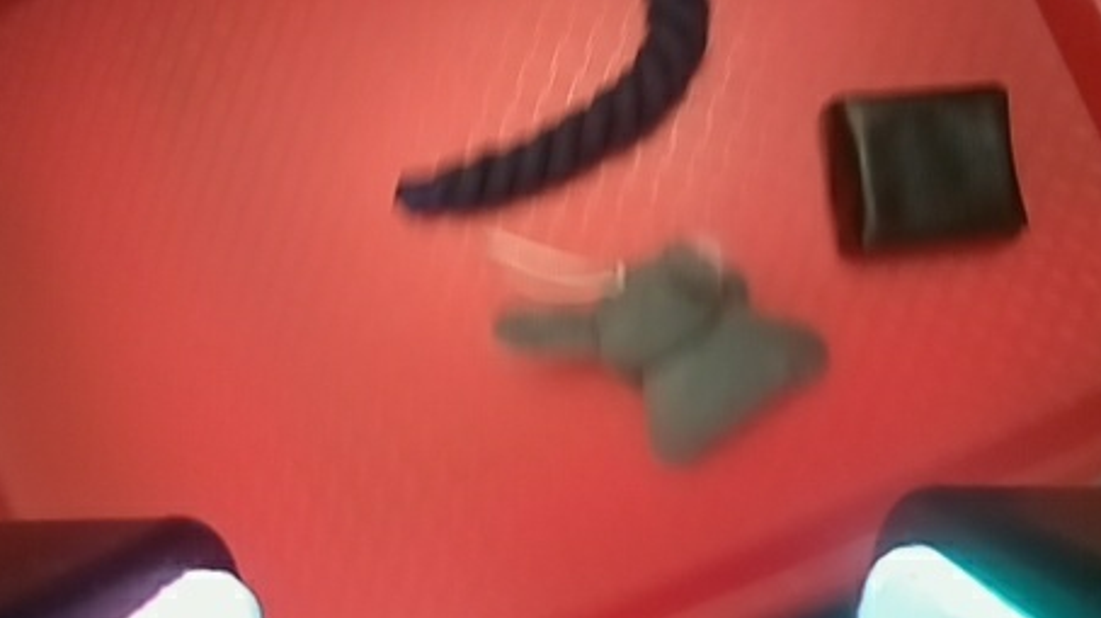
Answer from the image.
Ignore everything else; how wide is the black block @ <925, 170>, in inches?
2.0
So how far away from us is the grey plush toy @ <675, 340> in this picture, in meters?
0.217
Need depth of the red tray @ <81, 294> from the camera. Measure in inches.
10.7
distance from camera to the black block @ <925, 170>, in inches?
8.5
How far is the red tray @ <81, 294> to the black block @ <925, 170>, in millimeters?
272
